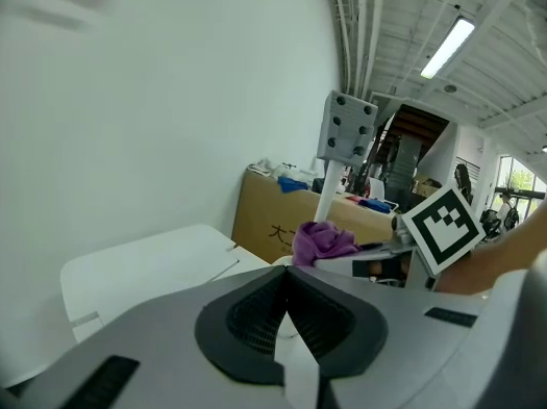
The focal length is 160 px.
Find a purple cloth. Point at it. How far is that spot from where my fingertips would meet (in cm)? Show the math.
Where the fingertips would meet: at (298, 263), depth ~ 11.0 cm
Purple cloth: at (315, 239), depth ~ 19.8 cm
Ahead = object depth - fingertip depth = 19.8 - 11.0 = 8.8 cm
Right of the fingertips ~ 2.8 cm
Down from the fingertips ~ 1.1 cm
Distance = sqrt(ahead**2 + right**2 + down**2) = sqrt(8.8**2 + 2.8**2 + 1.1**2) = 9.3 cm
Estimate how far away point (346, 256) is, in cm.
17.1
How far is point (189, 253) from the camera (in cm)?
31.7
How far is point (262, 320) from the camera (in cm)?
7.4
